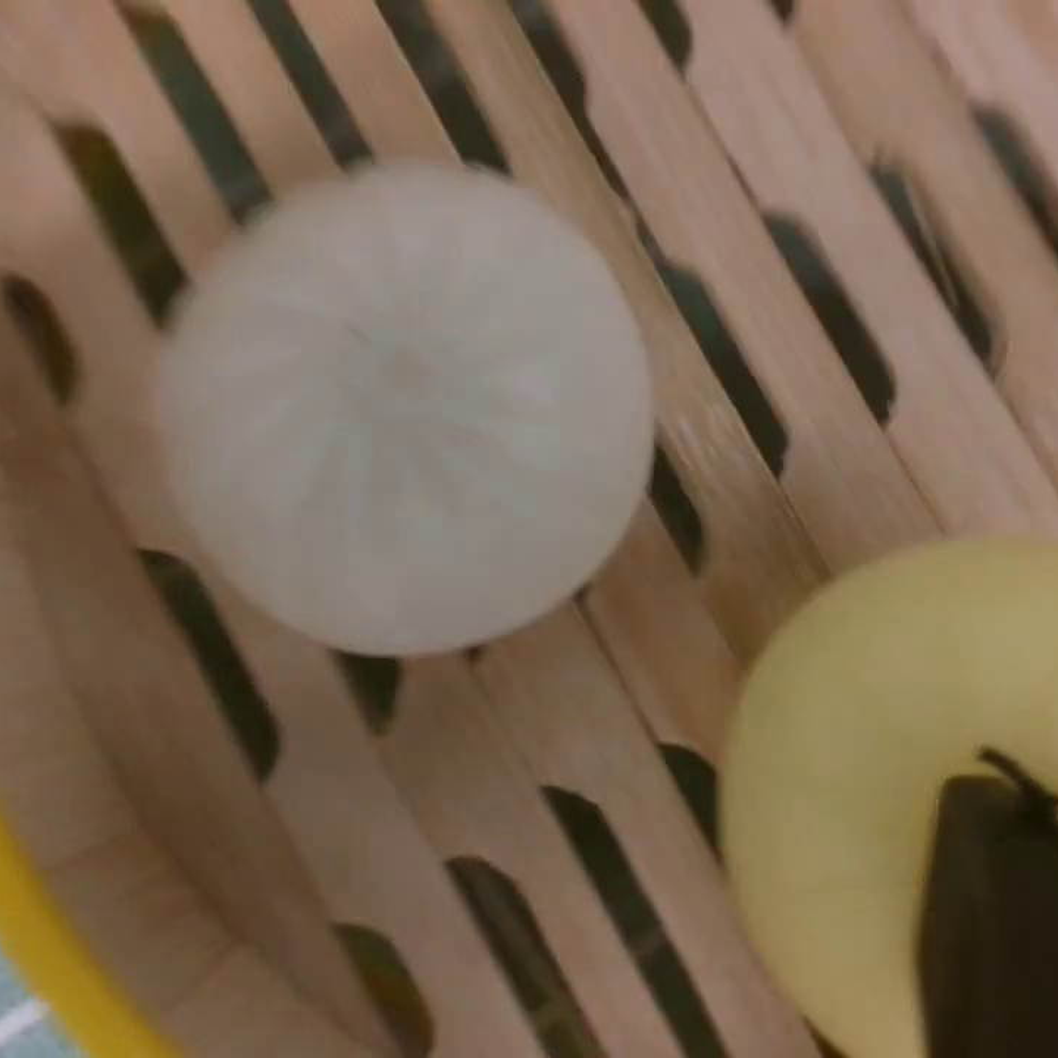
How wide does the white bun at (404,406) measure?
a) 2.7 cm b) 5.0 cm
b
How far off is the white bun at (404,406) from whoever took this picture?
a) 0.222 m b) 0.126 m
b
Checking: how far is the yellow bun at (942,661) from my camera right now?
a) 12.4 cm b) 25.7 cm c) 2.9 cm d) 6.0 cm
a
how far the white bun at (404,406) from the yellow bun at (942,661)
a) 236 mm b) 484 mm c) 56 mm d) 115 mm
c
